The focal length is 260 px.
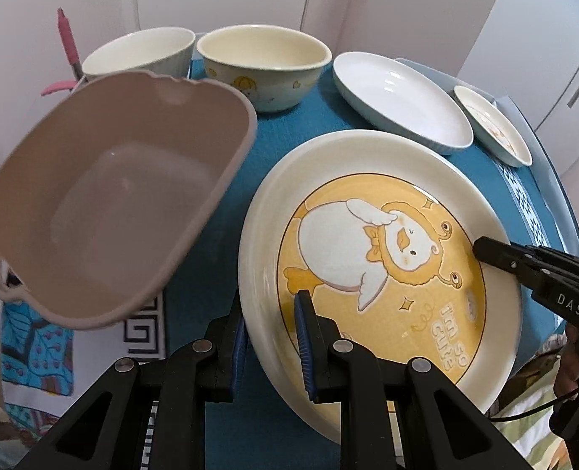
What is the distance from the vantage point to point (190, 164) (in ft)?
0.565

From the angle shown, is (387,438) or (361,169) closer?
(387,438)

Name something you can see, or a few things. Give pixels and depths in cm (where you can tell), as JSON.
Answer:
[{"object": "white ribbed bowl", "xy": [138, 57], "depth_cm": 18.8}, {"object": "plain white plate", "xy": [399, 97], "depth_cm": 27.6}, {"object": "cream bowl", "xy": [265, 67]}, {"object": "small duck plate", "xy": [491, 122]}, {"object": "brown square bowl", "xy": [104, 201], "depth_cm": 14.6}]

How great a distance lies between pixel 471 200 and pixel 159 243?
0.783 ft

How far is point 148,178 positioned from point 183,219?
0.152 feet

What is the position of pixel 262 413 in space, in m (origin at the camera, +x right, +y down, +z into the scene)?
(-0.013, 0.093, 0.111)

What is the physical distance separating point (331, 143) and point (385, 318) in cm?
11.5

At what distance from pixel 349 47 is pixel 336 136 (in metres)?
1.007

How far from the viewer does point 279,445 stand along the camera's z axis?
0.103 meters

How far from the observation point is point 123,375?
0.193 feet

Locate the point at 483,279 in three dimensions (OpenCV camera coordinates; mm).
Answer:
(162, 36, 167)

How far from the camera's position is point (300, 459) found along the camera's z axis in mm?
99

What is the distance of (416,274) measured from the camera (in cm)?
15.9

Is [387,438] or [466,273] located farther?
[466,273]

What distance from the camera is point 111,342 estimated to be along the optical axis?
0.359 ft

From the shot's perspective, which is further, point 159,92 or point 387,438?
point 159,92

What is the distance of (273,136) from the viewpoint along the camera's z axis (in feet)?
0.673

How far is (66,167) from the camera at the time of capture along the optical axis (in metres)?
0.128
